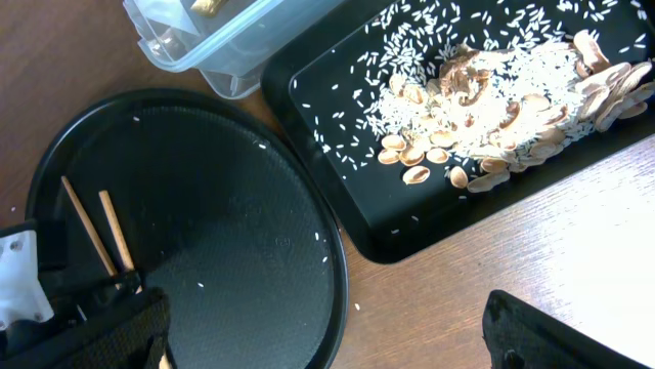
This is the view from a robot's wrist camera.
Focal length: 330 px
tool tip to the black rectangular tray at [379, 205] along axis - 189 mm
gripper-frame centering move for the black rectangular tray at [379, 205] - right: 47 mm, then down: 68 mm
